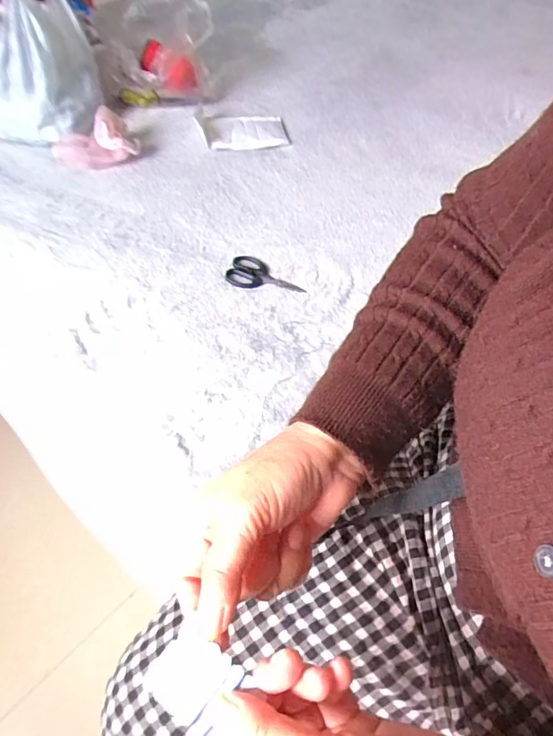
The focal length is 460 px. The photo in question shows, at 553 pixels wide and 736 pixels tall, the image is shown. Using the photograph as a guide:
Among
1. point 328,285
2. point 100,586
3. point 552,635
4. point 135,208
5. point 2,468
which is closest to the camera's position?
point 552,635

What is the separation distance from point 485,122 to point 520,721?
3.275 ft

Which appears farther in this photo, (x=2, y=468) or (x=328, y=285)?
(x=2, y=468)

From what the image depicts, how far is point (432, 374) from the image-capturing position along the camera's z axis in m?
0.289

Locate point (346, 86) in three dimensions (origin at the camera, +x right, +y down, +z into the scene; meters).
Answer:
(0.154, -0.618, 1.019)

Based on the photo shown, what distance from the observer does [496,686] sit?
26.2cm

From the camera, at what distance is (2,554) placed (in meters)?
0.980

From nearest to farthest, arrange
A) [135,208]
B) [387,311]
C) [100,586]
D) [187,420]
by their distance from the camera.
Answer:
[387,311] < [187,420] < [135,208] < [100,586]

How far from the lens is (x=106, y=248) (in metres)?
0.699

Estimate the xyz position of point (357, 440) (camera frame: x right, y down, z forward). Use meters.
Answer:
(0.046, 0.042, 0.265)

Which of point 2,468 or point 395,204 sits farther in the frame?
point 2,468

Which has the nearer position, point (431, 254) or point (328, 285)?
point (431, 254)

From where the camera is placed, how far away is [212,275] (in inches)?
26.75

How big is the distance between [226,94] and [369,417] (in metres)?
0.985

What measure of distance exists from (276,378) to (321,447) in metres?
0.317

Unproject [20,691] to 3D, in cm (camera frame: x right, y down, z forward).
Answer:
(-46.0, 58.3, 83.5)

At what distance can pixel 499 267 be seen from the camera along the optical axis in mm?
301

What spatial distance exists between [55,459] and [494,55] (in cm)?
123.6

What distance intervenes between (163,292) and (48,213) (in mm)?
267

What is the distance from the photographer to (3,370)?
60.0 cm

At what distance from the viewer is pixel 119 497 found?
48.8 centimetres

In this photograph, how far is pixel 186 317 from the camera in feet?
2.036
